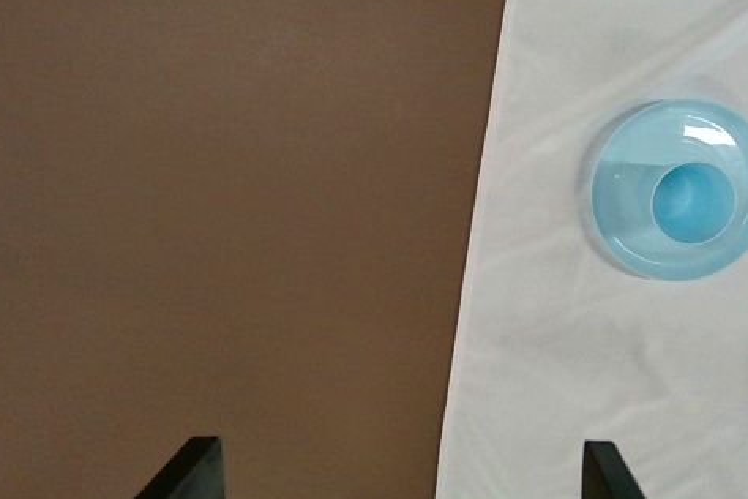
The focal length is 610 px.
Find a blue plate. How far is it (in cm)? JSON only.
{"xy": [682, 174], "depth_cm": 59.8}
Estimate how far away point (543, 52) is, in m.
0.608
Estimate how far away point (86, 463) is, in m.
0.708
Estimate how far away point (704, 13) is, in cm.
59.6
